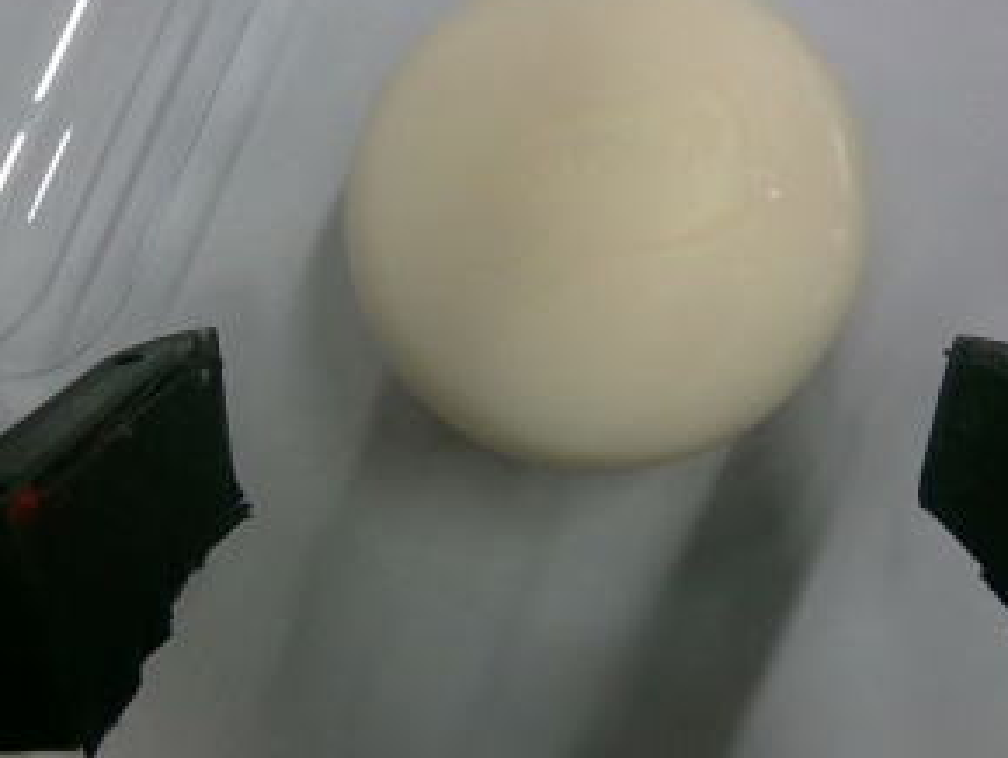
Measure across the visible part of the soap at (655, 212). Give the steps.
Actual size ≈ 6.1 cm
Edge pixels: (345, 212), (863, 212)
Apparent size = 863 - 345 = 518 px
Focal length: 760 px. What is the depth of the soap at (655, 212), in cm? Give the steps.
Depth = focal length * actual size / apparent size = 760 * 6.1 / 518 = 8.9 cm
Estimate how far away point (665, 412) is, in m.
0.086
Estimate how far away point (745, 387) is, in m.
0.086
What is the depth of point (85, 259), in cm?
12.7
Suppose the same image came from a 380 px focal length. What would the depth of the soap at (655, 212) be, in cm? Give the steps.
Depth = focal length * actual size / apparent size = 380 * 6.1 / 518 = 4.5 cm
